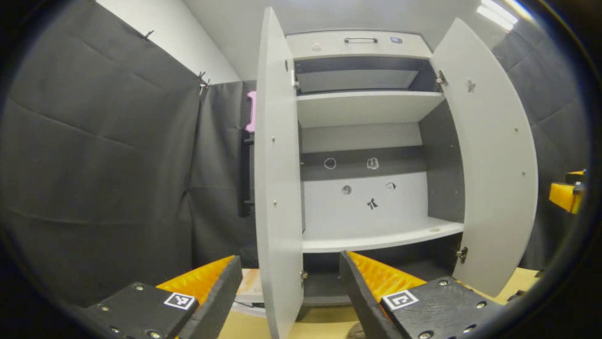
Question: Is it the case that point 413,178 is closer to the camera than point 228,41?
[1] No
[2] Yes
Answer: [2] Yes

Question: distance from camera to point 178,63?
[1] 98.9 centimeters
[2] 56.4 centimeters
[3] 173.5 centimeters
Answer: [1] 98.9 centimeters

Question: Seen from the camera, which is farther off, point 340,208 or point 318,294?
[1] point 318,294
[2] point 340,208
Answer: [2] point 340,208

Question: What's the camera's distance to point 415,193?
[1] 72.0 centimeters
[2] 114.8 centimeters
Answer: [1] 72.0 centimeters

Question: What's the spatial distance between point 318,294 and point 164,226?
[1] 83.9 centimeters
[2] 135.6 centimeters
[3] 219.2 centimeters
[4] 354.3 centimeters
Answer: [1] 83.9 centimeters

